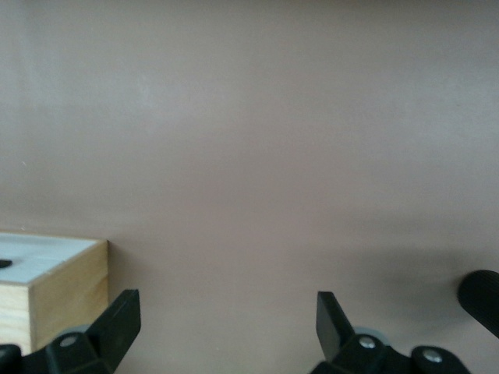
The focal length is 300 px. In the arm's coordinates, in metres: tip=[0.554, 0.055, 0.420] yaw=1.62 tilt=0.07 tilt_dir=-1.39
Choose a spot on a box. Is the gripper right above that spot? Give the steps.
Box: pixel (54, 280)
Going straight down, the gripper lands at: (258, 192)
Gap right in the image ≈ -0.310 m
Gap up in the image ≈ -0.117 m
Image right, in the arm's axes = (cos(yaw), sin(yaw)) = (cos(1.62), sin(1.62)) = (-0.049, 0.999)
Image up, in the arm's axes = (-sin(yaw), cos(yaw)) = (-0.999, -0.049)
Move = gap right * image right + gap up * image up = -0.310 * (-0.049, 0.999) + (-0.117) * (-0.999, -0.049) = (0.132, -0.304) m
Target = tip + move = (0.554, 0.055) + (0.132, -0.304) = (0.686, -0.249) m
Distance to move = sqrt(0.132^2 + (-0.304)^2) = 0.331 m
Lined up (within 0.02 m)? 0.331 >= 0.02, so no
